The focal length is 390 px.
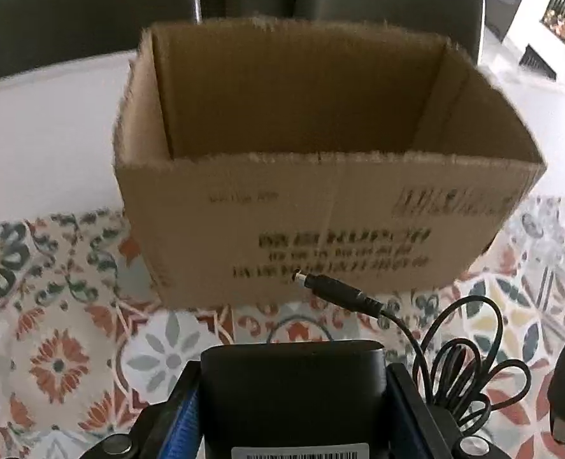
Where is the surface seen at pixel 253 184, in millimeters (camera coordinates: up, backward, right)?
(21, -177, -13)

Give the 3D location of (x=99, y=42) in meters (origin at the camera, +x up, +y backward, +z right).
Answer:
(0.295, -0.510, -0.281)

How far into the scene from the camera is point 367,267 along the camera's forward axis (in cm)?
26.2

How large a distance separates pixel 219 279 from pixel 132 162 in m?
0.11

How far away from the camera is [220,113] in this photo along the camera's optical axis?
31.1cm

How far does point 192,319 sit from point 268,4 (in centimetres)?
151.7

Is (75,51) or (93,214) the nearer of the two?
(93,214)

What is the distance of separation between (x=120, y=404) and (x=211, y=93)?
0.790ft

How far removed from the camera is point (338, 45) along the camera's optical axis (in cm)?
27.5

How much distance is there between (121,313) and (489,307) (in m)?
0.31

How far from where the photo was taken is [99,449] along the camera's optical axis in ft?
0.22

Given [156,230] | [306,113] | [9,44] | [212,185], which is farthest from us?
[9,44]

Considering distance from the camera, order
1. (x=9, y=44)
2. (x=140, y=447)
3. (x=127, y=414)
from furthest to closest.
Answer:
(x=9, y=44) > (x=127, y=414) > (x=140, y=447)

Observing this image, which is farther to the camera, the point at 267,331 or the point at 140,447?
the point at 267,331

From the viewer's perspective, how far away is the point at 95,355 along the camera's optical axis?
256mm

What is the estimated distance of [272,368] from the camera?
0.10 m

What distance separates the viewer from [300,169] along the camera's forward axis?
0.17 meters

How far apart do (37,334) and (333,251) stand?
238 millimetres

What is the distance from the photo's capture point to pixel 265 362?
0.10 metres

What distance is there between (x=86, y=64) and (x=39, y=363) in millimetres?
425

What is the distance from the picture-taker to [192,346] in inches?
10.55

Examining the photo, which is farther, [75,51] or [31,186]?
[75,51]

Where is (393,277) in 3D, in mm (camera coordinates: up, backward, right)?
(-35, -279, 82)
